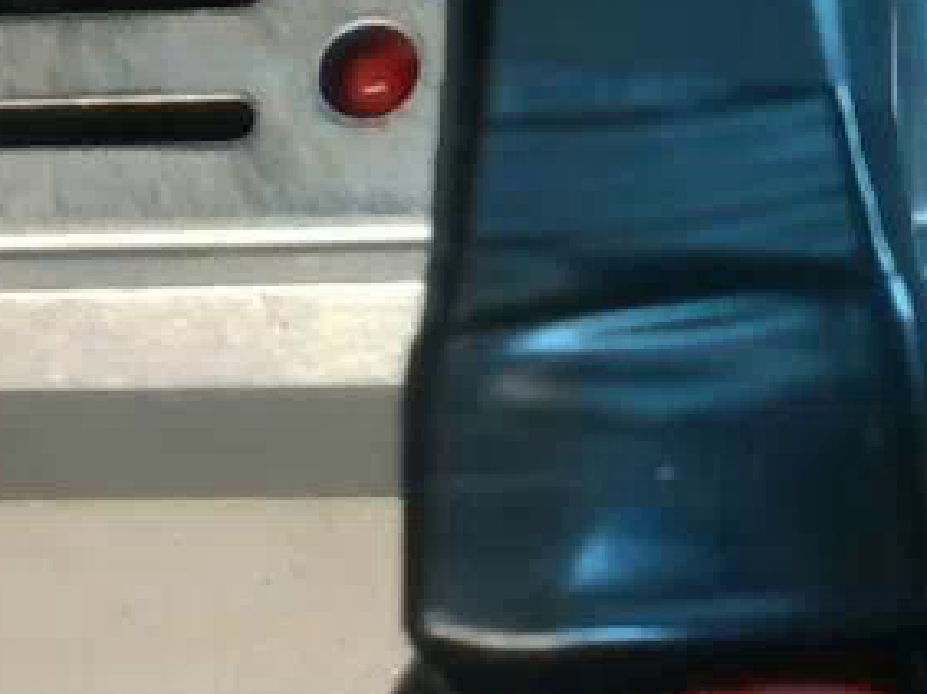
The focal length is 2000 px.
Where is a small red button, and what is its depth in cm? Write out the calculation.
Pixel: (366, 70)
Edge pixels: (320, 70), (422, 70)
Span in the image = 422 - 320 = 102 px
Physical span ≈ 1.1 cm
Depth = focal length * physical span / span in the image = 2000 * 1.1 / 102 = 21.6 cm
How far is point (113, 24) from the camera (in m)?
0.217
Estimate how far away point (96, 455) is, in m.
0.224
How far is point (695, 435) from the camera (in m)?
0.093
